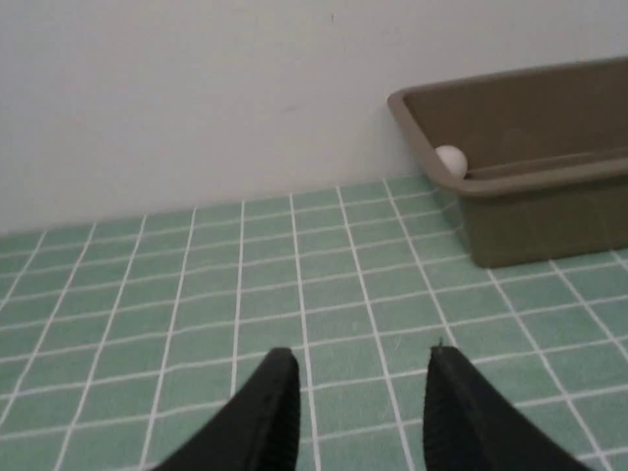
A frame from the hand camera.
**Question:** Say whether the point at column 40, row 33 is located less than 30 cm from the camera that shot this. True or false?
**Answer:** False.

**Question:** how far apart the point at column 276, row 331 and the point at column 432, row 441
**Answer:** 30.8 cm.

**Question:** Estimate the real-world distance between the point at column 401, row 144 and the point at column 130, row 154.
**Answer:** 25.3 cm.

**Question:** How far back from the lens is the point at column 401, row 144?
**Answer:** 57.3 cm.

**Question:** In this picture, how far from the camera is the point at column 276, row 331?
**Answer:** 40.9 cm.

